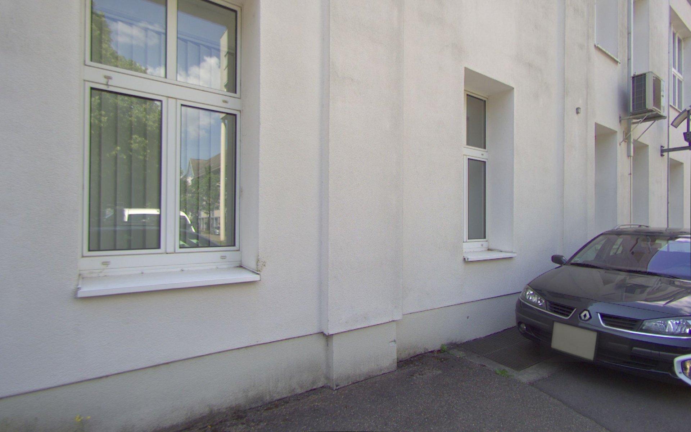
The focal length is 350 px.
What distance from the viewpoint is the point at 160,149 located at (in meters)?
2.76

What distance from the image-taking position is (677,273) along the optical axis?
3632 mm

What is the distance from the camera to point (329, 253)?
309 cm

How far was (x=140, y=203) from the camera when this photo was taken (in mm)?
3115

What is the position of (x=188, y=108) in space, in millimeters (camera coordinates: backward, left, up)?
(-3042, 1375, 904)

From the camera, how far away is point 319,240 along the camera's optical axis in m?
3.15

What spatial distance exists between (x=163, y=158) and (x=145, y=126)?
23.2 inches

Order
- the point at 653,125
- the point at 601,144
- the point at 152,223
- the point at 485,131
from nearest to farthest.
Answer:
1. the point at 152,223
2. the point at 485,131
3. the point at 601,144
4. the point at 653,125

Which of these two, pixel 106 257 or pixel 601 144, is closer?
pixel 106 257

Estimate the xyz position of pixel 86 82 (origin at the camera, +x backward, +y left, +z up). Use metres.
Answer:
(-2.48, 1.82, 0.91)

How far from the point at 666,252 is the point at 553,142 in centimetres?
223

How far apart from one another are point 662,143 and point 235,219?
1151cm

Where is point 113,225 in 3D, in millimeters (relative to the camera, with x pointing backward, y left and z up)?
(-2980, 1975, -56)

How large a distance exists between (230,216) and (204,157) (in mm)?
766

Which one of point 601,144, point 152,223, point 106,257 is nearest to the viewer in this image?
point 106,257

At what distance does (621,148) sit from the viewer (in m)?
7.69

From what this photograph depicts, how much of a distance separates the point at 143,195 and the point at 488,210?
445cm

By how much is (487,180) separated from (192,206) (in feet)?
13.3

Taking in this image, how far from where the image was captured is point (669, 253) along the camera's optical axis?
535 centimetres

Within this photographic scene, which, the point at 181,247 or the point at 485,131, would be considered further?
the point at 485,131

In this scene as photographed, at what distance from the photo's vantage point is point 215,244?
11.5ft

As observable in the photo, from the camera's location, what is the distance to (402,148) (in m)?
3.74

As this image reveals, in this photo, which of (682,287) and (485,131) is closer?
(682,287)
